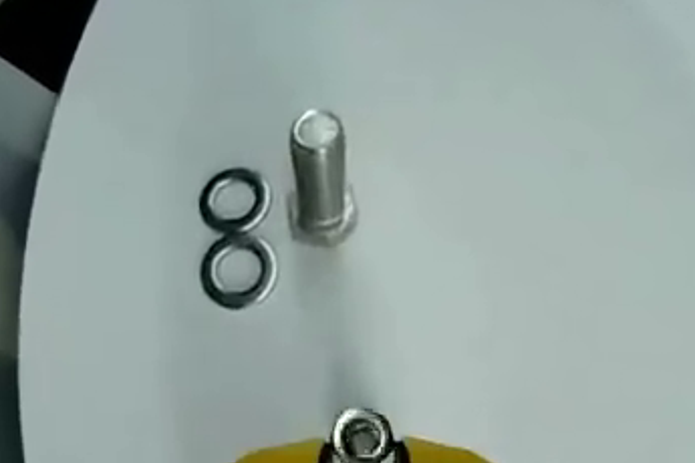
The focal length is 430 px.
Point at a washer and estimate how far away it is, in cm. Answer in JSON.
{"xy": [361, 437], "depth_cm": 12.3}
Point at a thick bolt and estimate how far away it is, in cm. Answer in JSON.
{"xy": [317, 176], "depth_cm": 14.9}
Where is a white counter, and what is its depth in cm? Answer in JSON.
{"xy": [579, 174], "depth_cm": 21.2}
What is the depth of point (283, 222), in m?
0.198
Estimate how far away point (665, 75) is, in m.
0.254
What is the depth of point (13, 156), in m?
0.209
